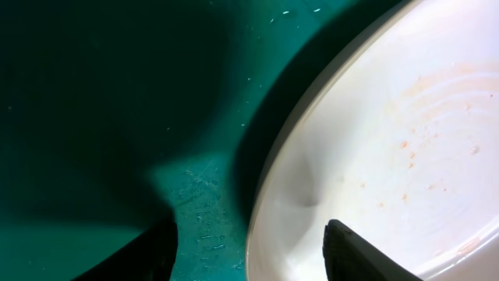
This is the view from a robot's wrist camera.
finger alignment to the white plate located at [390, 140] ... 6 cm right and 3 cm up.
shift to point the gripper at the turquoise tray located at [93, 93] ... 4 cm left and 5 cm up.
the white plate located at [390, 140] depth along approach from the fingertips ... 2 cm.
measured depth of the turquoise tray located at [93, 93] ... 7 cm.
